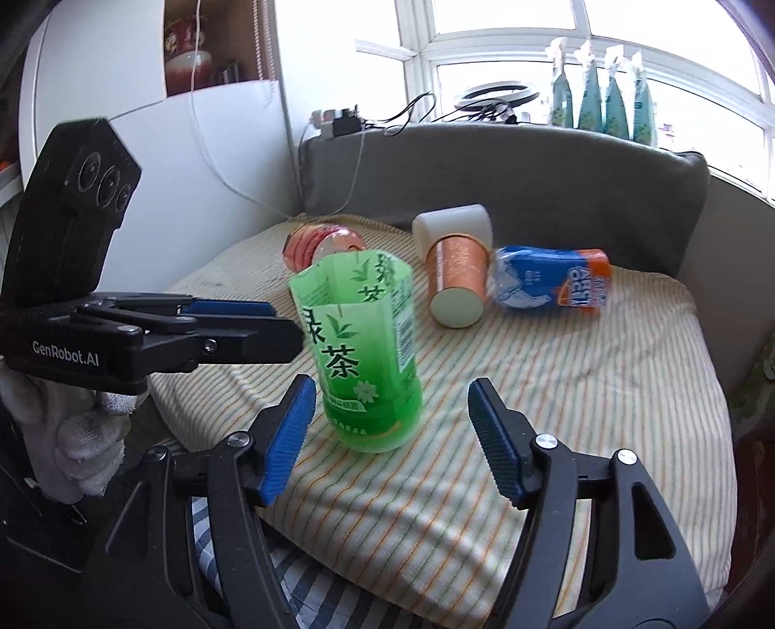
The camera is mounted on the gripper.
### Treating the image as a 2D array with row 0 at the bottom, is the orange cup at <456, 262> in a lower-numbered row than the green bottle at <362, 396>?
No

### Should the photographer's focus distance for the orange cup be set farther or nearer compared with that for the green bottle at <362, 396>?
Farther

